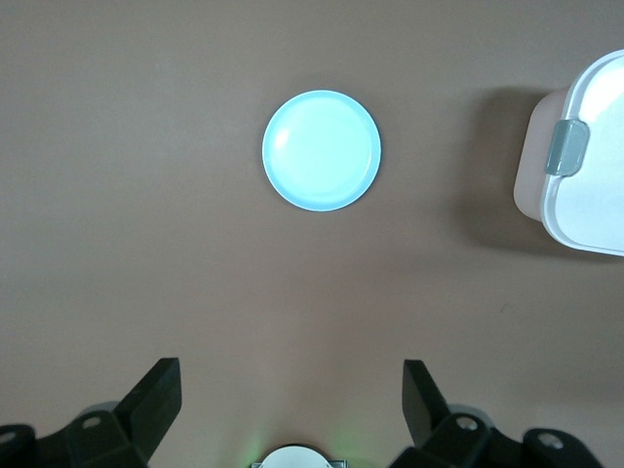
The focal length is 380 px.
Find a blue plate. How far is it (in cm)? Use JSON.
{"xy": [322, 145], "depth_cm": 59.9}
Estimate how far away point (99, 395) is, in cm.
71.3
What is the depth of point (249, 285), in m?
0.66
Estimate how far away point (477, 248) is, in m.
0.63
